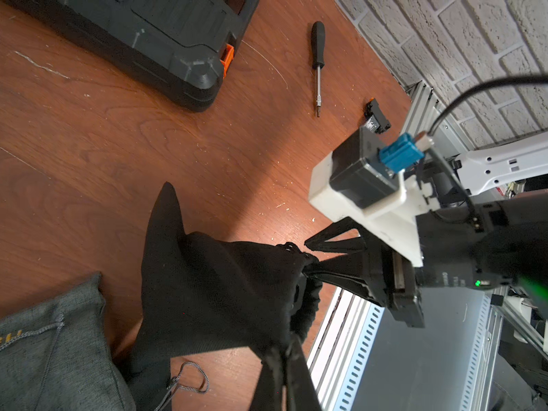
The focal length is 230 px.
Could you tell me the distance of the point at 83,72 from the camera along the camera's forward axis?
315 mm

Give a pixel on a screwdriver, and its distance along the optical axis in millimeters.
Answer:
(317,64), 456 millimeters

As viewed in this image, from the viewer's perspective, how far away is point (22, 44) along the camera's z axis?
296 mm

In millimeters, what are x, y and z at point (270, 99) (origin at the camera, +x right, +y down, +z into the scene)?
(-5, -176, 419)

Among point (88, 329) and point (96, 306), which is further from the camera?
point (96, 306)

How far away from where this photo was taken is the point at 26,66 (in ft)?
0.968

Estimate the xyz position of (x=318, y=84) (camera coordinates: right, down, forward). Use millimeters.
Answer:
(88, -220, 453)

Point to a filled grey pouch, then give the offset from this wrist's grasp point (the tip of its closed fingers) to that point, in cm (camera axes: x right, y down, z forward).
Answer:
[15,355], offset (-23.6, 7.3, 12.1)

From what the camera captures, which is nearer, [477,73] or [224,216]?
[224,216]

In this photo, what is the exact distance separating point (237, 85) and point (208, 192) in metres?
0.178

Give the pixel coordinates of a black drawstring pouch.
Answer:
(218, 291)

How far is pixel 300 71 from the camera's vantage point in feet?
1.478

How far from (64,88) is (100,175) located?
10.9 centimetres

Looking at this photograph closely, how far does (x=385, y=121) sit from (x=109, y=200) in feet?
1.738

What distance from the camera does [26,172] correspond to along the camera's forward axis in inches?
11.13

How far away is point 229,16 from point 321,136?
0.767 ft

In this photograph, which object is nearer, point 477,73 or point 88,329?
point 88,329

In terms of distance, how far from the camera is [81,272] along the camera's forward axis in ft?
0.948

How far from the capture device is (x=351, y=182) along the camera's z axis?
13.3cm

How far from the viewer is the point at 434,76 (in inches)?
22.47
